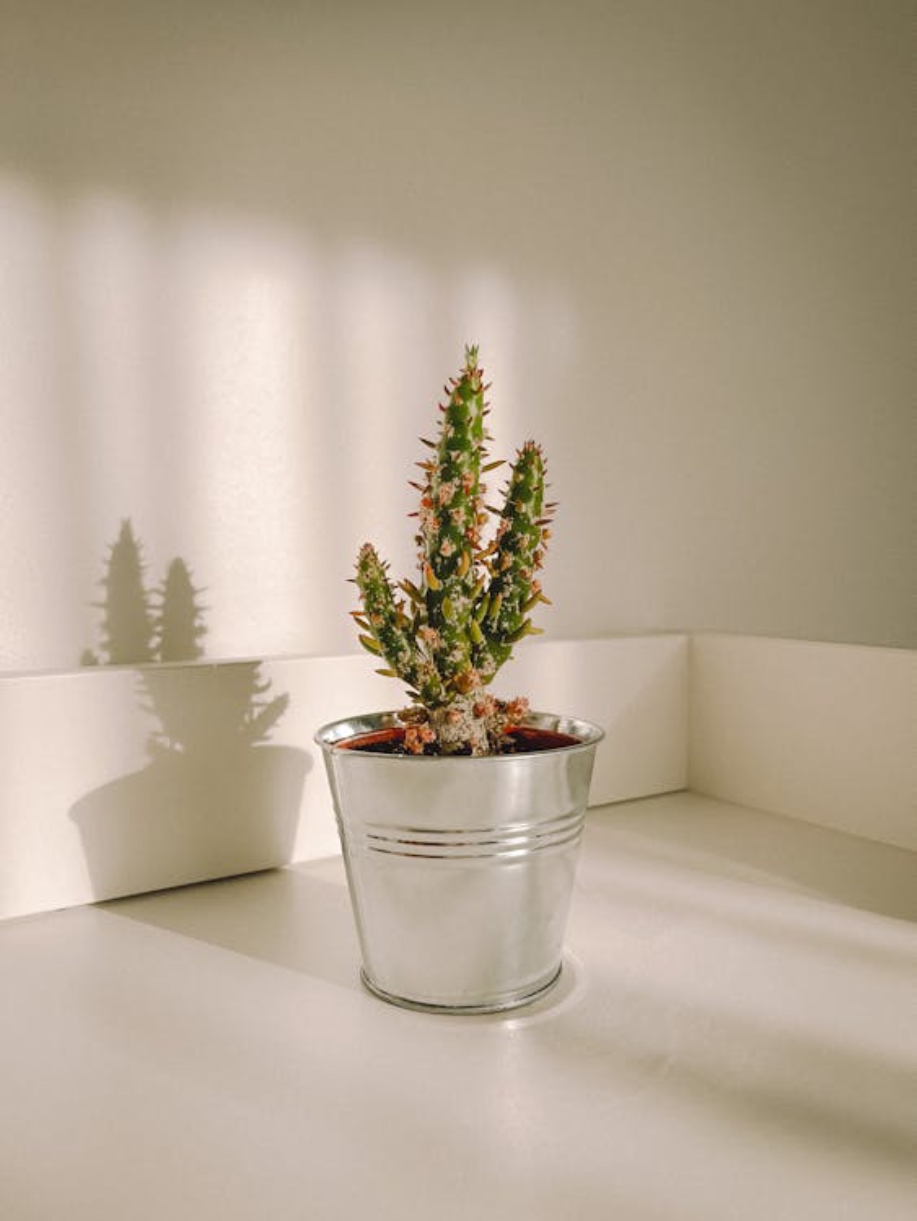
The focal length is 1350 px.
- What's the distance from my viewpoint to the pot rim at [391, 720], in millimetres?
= 611
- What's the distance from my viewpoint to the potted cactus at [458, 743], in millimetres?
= 553
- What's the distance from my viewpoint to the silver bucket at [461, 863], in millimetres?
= 524
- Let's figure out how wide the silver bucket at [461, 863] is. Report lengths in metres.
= 0.099
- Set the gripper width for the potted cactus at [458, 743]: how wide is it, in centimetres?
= 11.2
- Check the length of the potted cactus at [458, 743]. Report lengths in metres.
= 0.266
